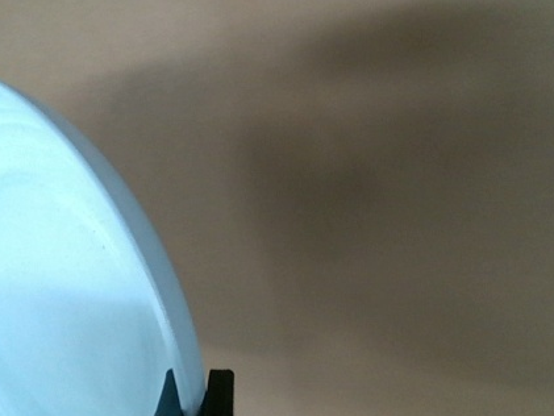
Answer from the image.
the point at column 65, row 158 z-depth (centimetres) = 18.0
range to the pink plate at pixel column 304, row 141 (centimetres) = No pink plate in view.
the blue plate at pixel column 21, row 290 depth value (centimetres) = 21.9
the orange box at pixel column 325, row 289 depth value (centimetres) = Not in this picture.
the point at column 448, row 294 vs the point at column 516, row 153 nearer camera = point at column 516, row 153
